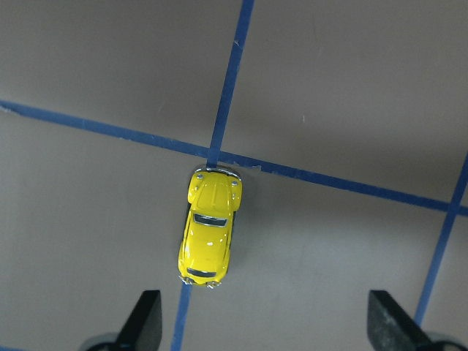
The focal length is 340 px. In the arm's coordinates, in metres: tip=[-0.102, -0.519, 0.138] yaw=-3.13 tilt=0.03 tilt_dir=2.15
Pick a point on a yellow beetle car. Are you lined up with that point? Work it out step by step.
Yellow beetle car: pixel (215, 188)
Where the gripper would land: (248, 217)
Gap right in the picture ≈ -0.027 m
Gap up in the picture ≈ 0.031 m
Picture right, in the arm's axes = (cos(yaw), sin(yaw)) = (cos(-3.13), sin(-3.13)) = (-1.000, -0.012)
Picture up, in the arm's axes = (-sin(yaw), cos(yaw)) = (0.012, -1.000)
Move = gap right × picture right + gap up × picture up = -0.027 × (-1.000, -0.012) + 0.031 × (0.012, -1.000) = (0.027, -0.031) m
Goal = tip + move = (-0.102, -0.519) + (0.027, -0.031) = (-0.075, -0.550) m
Distance to move = √(0.027² + (-0.031)²) = 0.041 m
Lined up (within 0.02 m)? 0.041 ≥ 0.02, so no
